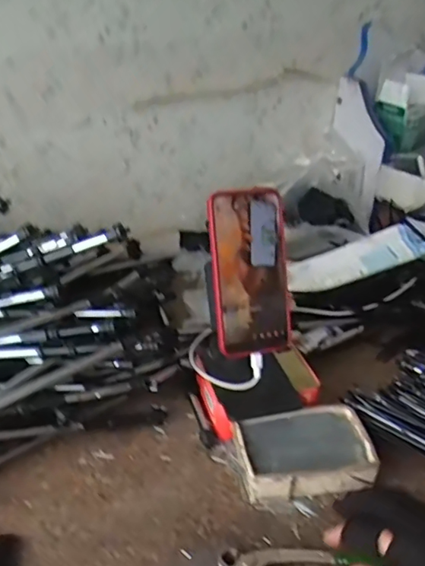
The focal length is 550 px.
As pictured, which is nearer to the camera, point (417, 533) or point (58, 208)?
point (417, 533)

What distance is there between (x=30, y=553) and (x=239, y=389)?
248mm

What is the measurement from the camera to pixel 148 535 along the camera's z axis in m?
0.485

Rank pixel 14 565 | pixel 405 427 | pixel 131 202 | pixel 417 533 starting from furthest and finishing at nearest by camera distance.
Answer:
1. pixel 131 202
2. pixel 405 427
3. pixel 14 565
4. pixel 417 533

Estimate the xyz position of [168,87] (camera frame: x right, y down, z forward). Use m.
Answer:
(-0.065, -0.285, 0.826)

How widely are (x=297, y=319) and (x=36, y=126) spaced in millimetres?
438

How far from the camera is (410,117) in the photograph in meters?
0.942

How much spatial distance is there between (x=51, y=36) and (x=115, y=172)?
20.5 cm

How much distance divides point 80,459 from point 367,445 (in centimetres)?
29.1

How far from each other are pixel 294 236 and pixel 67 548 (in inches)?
21.31

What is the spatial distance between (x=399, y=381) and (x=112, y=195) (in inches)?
19.72

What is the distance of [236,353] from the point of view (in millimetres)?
553

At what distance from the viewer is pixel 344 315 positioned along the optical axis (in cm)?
74.9

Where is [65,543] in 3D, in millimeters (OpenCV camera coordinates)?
(-133, 235, 482)

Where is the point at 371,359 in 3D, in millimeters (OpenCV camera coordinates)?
(204, 99, 702)

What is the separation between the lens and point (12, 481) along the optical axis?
0.540 m

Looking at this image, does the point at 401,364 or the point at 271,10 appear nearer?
the point at 401,364

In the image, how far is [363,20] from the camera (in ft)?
3.027

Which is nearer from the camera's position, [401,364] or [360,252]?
[401,364]

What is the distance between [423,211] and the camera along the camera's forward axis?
34.29 inches

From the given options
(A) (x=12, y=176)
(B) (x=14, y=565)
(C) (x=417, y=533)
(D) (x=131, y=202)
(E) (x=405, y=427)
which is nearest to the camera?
(C) (x=417, y=533)

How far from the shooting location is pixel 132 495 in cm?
52.2

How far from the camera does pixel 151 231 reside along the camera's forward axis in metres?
0.908
